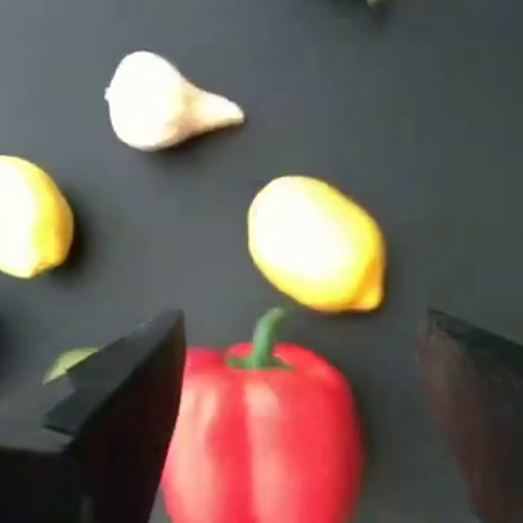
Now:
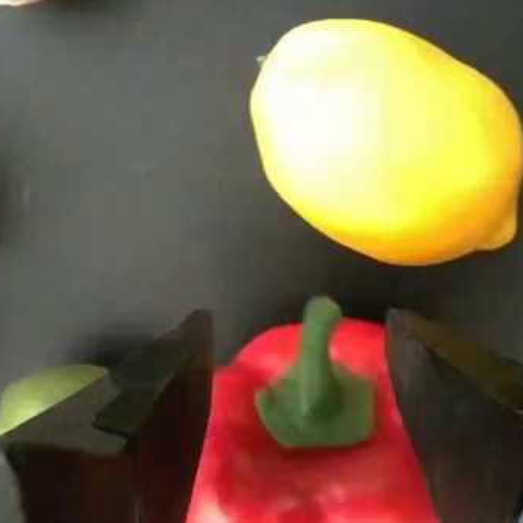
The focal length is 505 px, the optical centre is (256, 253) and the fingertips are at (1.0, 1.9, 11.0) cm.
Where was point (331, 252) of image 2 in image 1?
[277, 301]
